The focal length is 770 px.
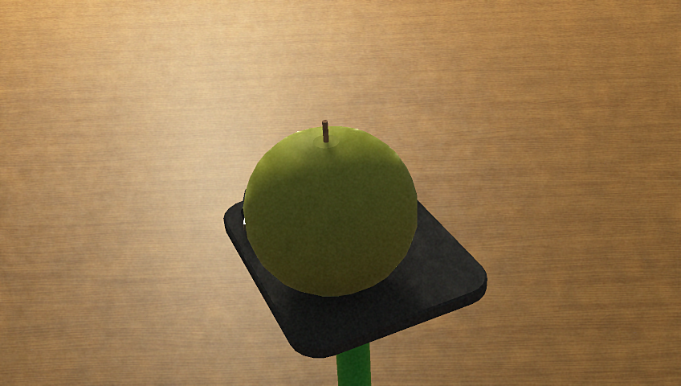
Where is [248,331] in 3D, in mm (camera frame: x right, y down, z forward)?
(-76, 114, 637)

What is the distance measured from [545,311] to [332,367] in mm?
184

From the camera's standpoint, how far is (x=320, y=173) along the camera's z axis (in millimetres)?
330

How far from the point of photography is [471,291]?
1.213 ft

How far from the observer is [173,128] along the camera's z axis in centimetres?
92.6

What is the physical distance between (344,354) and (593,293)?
0.990ft

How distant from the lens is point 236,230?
41.9 cm

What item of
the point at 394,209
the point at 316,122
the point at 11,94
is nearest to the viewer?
the point at 394,209

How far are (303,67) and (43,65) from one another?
1.219 ft

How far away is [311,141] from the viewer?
1.132 feet

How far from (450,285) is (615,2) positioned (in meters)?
0.952

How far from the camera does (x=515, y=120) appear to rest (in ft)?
2.961

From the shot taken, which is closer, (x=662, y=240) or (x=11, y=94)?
(x=662, y=240)

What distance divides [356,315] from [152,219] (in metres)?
0.459

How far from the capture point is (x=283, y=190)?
1.087 ft

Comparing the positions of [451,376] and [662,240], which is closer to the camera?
[451,376]

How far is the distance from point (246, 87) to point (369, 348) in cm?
62.1

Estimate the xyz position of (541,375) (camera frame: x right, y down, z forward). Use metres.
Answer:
(0.152, 0.137, 0.584)

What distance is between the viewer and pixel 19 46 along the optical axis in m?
1.155

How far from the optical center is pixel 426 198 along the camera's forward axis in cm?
78.2

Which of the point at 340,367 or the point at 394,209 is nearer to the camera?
the point at 394,209

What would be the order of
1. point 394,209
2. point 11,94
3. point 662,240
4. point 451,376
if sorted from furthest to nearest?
1. point 11,94
2. point 662,240
3. point 451,376
4. point 394,209

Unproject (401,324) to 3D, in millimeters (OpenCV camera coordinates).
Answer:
(28, 61, 358)
